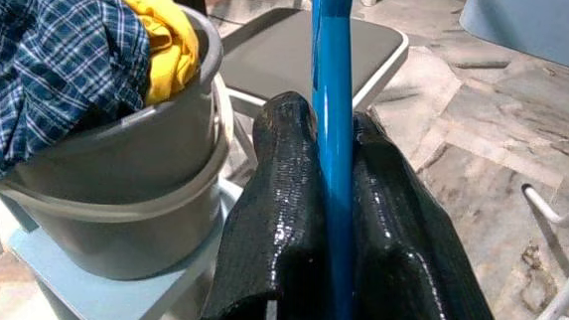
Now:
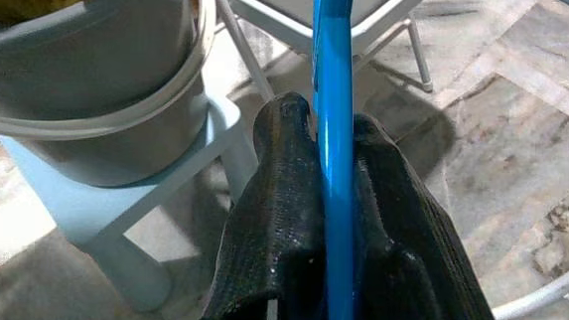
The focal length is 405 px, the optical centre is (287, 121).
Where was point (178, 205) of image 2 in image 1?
[182, 306]
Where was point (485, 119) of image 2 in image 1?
[448, 182]
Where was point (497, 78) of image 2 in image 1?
[448, 146]
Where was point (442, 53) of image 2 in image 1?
[398, 131]
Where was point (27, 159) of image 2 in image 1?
[46, 269]
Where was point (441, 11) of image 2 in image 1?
[389, 97]
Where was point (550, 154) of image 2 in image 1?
[508, 204]
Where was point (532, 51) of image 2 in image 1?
[470, 121]
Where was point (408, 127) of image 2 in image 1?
hidden
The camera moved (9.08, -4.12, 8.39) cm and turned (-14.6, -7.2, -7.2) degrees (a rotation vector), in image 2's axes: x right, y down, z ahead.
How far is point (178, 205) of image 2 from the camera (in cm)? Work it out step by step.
In image 1: (182, 306)
Lens distortion: small
Corrected for the turn = (182, 306) rotated by (14.6, 7.2, 7.2) degrees = (227, 179)
Disparity in x = 227 - 178 = 49 px
Pixels from centre = 227 - 287 = -60 px
Depth = (focal length · move right - pixels from centre · move ahead) / disparity = (405 · 9.08 - (-60) · 8.39) / 49 = (3677.4 - (-503.4)) / 49 = 4180.8 / 49 = 85.3 cm
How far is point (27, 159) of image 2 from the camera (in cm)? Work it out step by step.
In image 1: (46, 269)
Lens distortion: small
Corrected for the turn = (46, 269) rotated by (14.6, 7.2, 7.2) degrees = (111, 130)
Disparity in x = 111 - 27 = 84 px
Pixels from centre = 111 - 287 = -176 px
Depth = (focal length · move right - pixels from centre · move ahead) / disparity = (405 · 9.08 - (-176) · 8.39) / 84 = (3677.4 - (-1476.64)) / 84 = 5154.04 / 84 = 61.4 cm
